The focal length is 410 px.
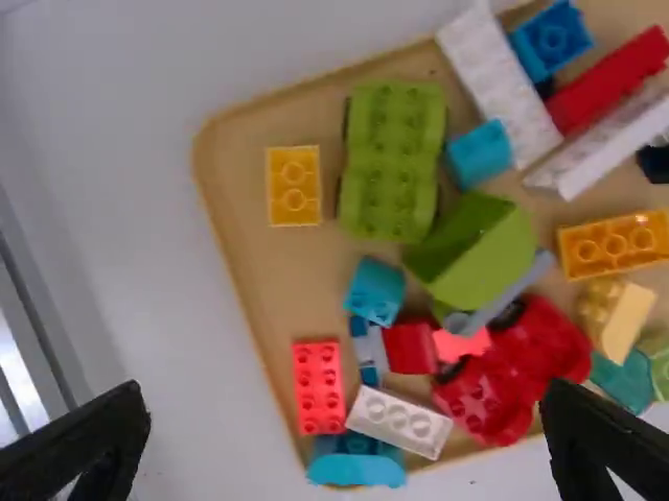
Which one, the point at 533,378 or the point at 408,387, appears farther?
the point at 408,387

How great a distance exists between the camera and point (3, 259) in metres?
0.281

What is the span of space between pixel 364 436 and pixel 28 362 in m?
0.229

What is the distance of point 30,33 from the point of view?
277 millimetres

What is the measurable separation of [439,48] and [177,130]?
180 millimetres

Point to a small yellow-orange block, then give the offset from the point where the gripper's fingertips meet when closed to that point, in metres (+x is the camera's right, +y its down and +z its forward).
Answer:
(294, 186), offset (-0.030, -0.076, 0.152)

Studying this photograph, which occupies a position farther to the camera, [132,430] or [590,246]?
[590,246]

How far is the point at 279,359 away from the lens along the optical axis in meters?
0.281

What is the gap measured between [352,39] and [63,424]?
26.3 cm

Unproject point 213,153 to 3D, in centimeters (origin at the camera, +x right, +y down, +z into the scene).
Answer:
(-8.8, -6.8, 27.5)

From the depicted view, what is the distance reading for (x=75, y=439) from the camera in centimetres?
7.0

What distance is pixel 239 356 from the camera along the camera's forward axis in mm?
285

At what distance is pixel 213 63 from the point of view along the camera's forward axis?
27.0cm

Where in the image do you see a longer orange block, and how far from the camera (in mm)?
(615,243), 241 mm

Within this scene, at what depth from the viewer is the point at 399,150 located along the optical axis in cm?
24.1

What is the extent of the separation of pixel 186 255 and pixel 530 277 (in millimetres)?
220

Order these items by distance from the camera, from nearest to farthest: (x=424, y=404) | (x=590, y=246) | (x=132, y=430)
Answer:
(x=132, y=430)
(x=590, y=246)
(x=424, y=404)

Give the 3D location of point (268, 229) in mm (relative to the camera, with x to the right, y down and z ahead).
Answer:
(-51, -17, 276)

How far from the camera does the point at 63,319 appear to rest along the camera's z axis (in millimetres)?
291
